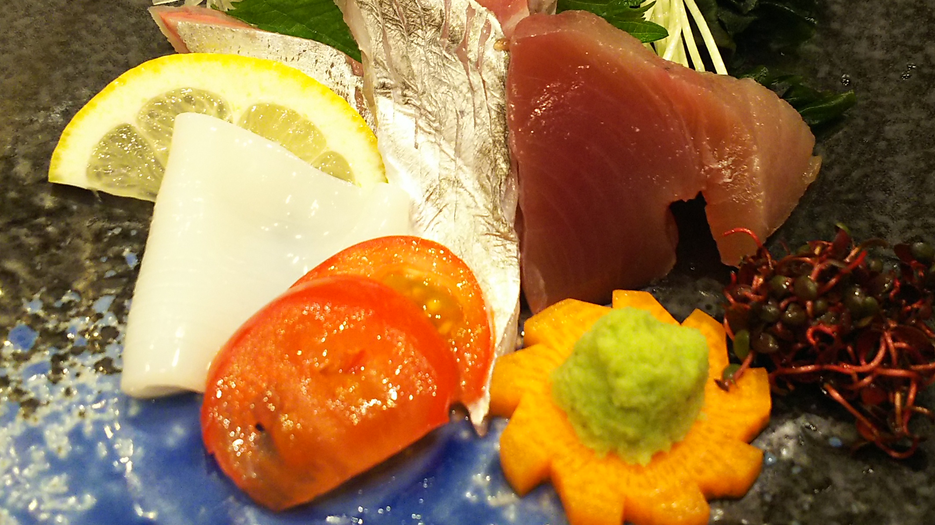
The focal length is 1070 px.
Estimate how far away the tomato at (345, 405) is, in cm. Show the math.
Edges: (207, 448), (425, 316)
True size ≈ 3.4 cm
Size in the image = √((425 − 207)² + (448 − 316)²) = 255 px
Distance = focal length × true size ÷ size in the image = 1070 × 3.4 ÷ 255 = 14.3 cm
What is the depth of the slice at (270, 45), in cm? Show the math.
Edges: (149, 8), (362, 90)
True size ≈ 3.9 cm
Size in the image = √((362 − 149)² + (90 − 8)²) = 228 px
Distance = focal length × true size ÷ size in the image = 1070 × 3.9 ÷ 228 = 18.3 cm
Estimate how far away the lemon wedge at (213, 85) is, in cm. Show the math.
Edges: (50, 160), (376, 137)
True size ≈ 5.2 cm
Size in the image = √((376 − 50)² + (160 − 137)²) = 327 px
Distance = focal length × true size ÷ size in the image = 1070 × 5.2 ÷ 327 = 17.0 cm
